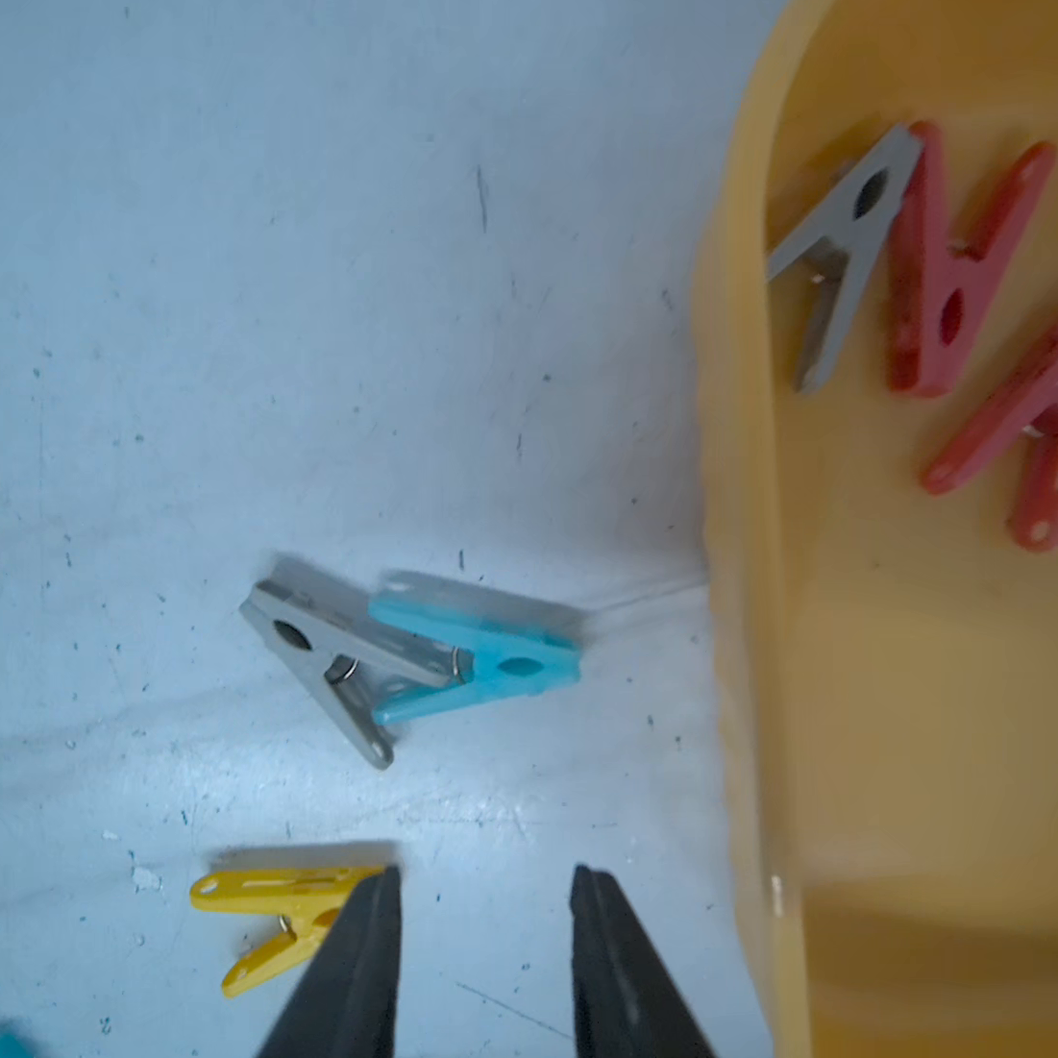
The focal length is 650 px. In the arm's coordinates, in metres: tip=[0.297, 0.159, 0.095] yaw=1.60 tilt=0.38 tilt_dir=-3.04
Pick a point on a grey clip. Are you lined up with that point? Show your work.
Grey clip: at (840, 238)
Spot straight below the gripper: (502, 710)
Offset right in the picture ≈ 0.077 m
Offset up in the picture ≈ 0.113 m
Picture right, in the arm's axes = (cos(yaw), sin(yaw)) = (cos(1.60), sin(1.60)) = (-0.029, 1.000)
Picture up, in the arm's axes = (-sin(yaw), cos(yaw)) = (-1.000, -0.029)
Move = offset right × picture right + offset up × picture up = 0.077 × (-0.029, 1.000) + 0.113 × (-1.000, -0.029) = (-0.115, 0.074) m
New position = tip + move = (0.297, 0.159) + (-0.115, 0.074) = (0.182, 0.233) m
Length of the move = √((-0.115)² + 0.074²) = 0.137 m
Lined up (within 0.02 m)? 0.137 ≥ 0.02, so no
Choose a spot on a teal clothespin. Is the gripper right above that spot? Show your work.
Teal clothespin: at (526, 663)
Spot straight below the gripper: (502, 710)
Offset right in the picture ≈ 0.005 m
Offset up in the picture ≈ 0.014 m
Picture right, in the arm's axes = (cos(yaw), sin(yaw)) = (cos(1.60), sin(1.60)) = (-0.029, 1.000)
Picture up, in the arm's axes = (-sin(yaw), cos(yaw)) = (-1.000, -0.029)
Move = offset right × picture right + offset up × picture up = 0.005 × (-0.029, 1.000) + 0.014 × (-1.000, -0.029) = (-0.014, 0.005) m
New position = tip + move = (0.297, 0.159) + (-0.014, 0.005) = (0.283, 0.164) m
Length of the move = √((-0.014)² + 0.005²) = 0.015 m
Lined up (within 0.02 m)? 0.015 < 0.02, so yes
